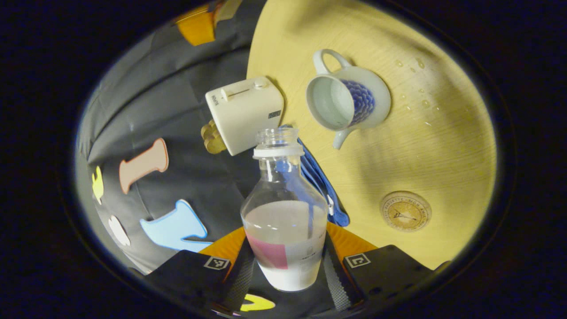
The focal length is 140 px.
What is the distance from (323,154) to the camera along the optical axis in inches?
11.04

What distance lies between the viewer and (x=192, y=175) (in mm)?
374

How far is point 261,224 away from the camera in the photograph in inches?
3.24

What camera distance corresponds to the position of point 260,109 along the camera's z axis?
10.77 inches

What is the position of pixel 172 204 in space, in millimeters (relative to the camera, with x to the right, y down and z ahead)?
(-365, 153, 337)

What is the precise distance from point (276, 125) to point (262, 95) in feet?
0.34

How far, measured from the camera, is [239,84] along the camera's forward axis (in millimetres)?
256

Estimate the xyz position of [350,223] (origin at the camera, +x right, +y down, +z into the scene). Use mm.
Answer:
(171, 177, 305)

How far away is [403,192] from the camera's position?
0.475 feet

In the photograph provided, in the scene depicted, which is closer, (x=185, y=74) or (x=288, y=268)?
(x=288, y=268)

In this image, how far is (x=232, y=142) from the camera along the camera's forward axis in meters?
0.30

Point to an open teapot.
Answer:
[347, 99]

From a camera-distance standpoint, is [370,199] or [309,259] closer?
[309,259]

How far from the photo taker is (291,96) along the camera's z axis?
0.879 feet

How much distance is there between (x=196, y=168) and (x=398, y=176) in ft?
1.61

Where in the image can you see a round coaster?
[405,212]

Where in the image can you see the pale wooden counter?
[443, 145]

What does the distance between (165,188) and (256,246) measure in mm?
451

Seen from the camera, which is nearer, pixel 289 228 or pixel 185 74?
pixel 289 228

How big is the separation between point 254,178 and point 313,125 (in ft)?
0.86
